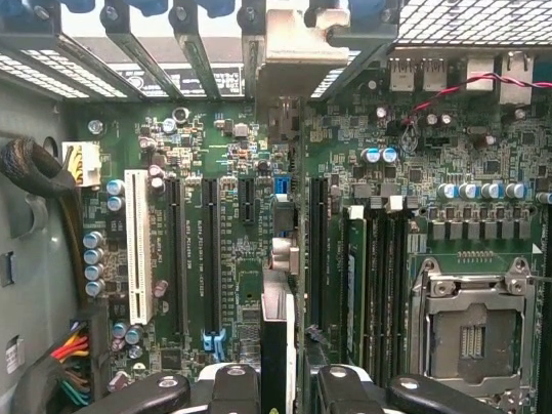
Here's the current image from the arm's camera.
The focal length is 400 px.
The surface at (206, 189) — depth? No need to be exact. Reply in plain English.
It's 222 mm away.
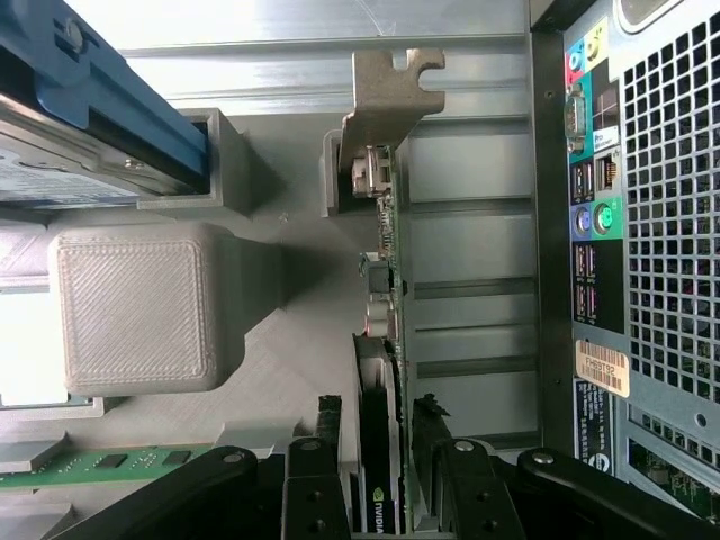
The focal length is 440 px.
The surface at (656, 316) — depth? No need to be exact. Reply in plain English.
It's 151 mm away.
